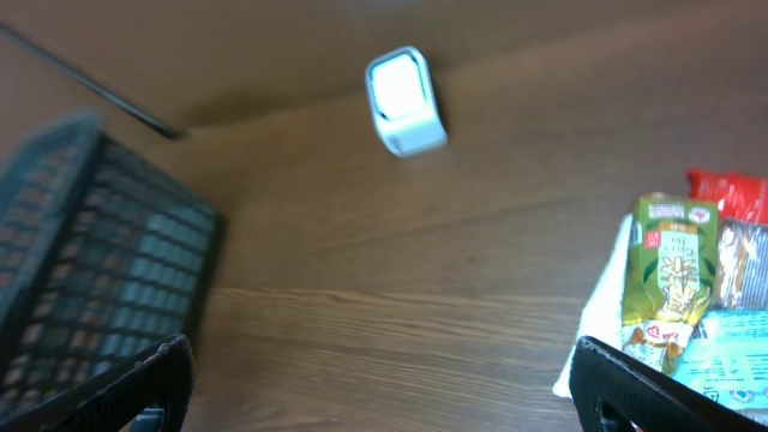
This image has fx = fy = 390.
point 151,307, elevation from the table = 4.1 inches
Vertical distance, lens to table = 18.0 inches
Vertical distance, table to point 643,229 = 3.3 inches
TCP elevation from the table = 14.5 inches
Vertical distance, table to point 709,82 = 0.0 inches
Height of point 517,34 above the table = 0.8 inches
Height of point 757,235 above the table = 1.4 inches
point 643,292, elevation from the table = 3.2 inches
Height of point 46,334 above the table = 8.9 inches
